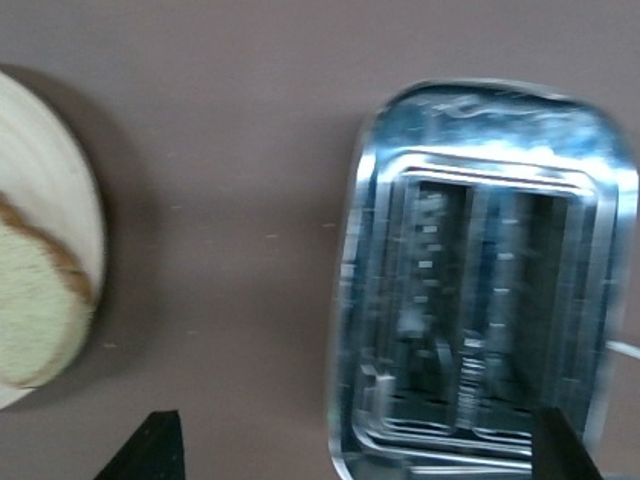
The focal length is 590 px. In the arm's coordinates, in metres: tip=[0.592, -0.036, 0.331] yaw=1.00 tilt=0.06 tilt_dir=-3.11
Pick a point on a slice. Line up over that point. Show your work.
Slice: pixel (11, 295)
Where the gripper would land: (383, 291)
Offset right in the picture: about -0.304 m
Offset up in the picture: about -0.031 m
Picture right, in the arm's axes = (cos(yaw), sin(yaw)) = (cos(1.00), sin(1.00)) = (0.540, 0.841)
Picture up, in the arm's axes = (-sin(yaw), cos(yaw)) = (-0.841, 0.540)
Move = offset right * picture right + offset up * picture up = -0.304 * (0.540, 0.841) + (-0.031) * (-0.841, 0.540) = (-0.138, -0.272) m
Goal = tip + move = (0.592, -0.036) + (-0.138, -0.272) = (0.454, -0.308) m
Distance to move = sqrt((-0.138)^2 + (-0.272)^2) = 0.305 m
Lined up before the move (within 0.02 m)? 0.305 >= 0.02, so no
